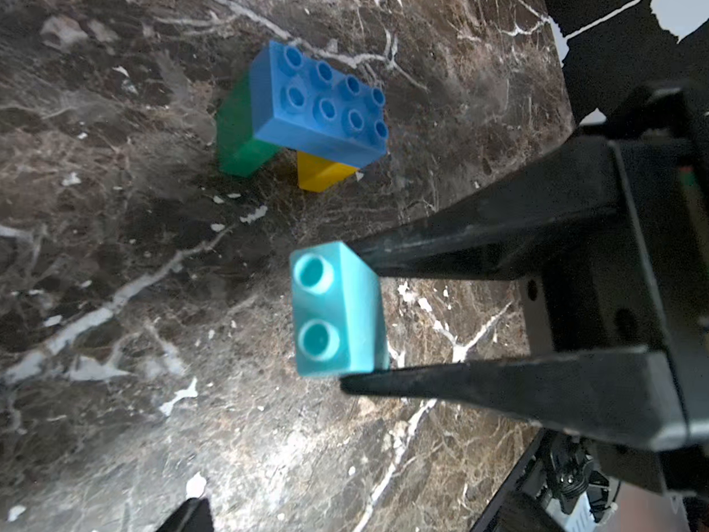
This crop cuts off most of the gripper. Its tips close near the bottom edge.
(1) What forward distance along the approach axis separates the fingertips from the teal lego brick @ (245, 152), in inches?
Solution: roughly 4.9in
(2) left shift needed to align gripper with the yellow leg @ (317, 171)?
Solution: yes
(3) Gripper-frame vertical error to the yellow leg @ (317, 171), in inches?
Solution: up: 1.9in
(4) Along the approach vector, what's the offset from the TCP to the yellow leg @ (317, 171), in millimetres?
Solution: roughly 155mm
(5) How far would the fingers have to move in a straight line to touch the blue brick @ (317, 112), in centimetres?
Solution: roughly 14.0cm
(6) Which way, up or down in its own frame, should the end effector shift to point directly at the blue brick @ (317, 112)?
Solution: up
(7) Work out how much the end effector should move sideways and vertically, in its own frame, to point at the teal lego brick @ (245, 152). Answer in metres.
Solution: left: 0.050m / up: 0.062m
